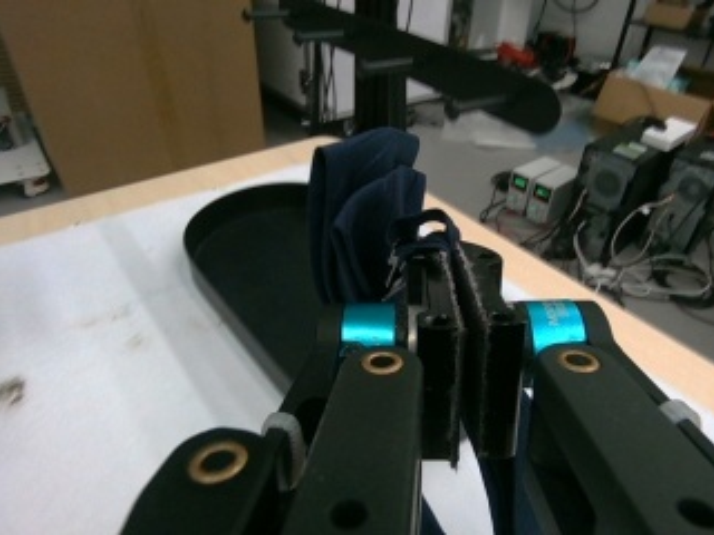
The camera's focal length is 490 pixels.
Query: How far does point x=217, y=143 sit from point x=456, y=65?
a) 1.83 m
b) 3.12 m
Result: a)
Query: Quick one: how much further out is point x=701, y=83 than point x=201, y=141?
a) 0.17 m
b) 0.31 m
c) 0.58 m
Result: b)
Query: Measure the straight-line distance from point x=701, y=83 to point x=201, y=141.
a) 4.38 m
b) 1.22 m
c) 2.31 m
Result: c)
Query: nearer the camera? point x=585, y=478 or point x=217, y=143
a) point x=217, y=143
b) point x=585, y=478
Result: b)
Query: depth of point x=456, y=65
a) 0.52 m
b) 0.24 m
c) 0.11 m
Result: b)
Query: depth of point x=56, y=125
a) 2.50 m
b) 1.61 m
Result: b)
Query: Distance of point x=563, y=348 from the lens?
a) 0.07 m
b) 0.24 m
c) 0.04 m
d) 0.13 m
Result: a)
